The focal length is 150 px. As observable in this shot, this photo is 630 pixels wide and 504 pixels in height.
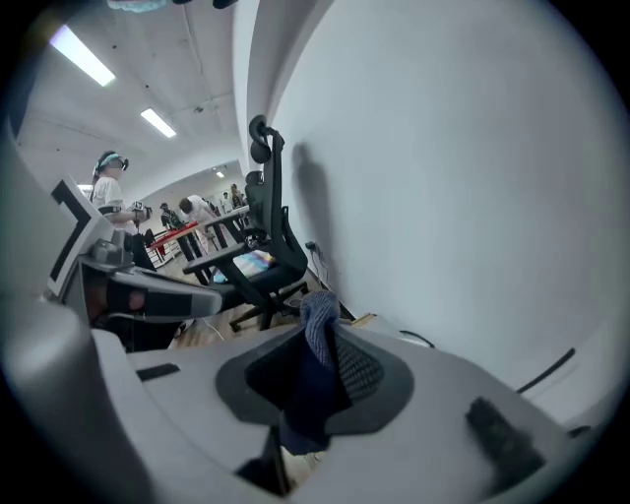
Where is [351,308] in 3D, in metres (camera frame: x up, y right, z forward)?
(-0.307, 0.187, 0.769)

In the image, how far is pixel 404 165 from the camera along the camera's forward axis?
261 mm

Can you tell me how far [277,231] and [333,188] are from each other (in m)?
0.29

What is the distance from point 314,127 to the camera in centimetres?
48.9

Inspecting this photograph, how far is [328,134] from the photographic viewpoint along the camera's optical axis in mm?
437

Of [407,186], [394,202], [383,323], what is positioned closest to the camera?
[407,186]

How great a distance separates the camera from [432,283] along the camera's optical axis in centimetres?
29.3

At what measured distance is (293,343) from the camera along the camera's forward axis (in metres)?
0.08

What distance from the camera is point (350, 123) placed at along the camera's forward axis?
332 millimetres

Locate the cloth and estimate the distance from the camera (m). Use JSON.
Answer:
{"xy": [318, 366], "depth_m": 0.084}

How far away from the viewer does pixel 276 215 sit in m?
0.59

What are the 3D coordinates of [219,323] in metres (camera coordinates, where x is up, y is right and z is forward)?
(-0.591, -0.819, 1.034)

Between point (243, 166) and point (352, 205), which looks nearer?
point (352, 205)

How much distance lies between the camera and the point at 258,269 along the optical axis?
68.3 cm

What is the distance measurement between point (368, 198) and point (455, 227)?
0.793 feet

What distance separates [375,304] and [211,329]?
49.39 inches

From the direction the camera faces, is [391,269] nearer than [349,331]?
No

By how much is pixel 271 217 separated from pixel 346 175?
327 millimetres
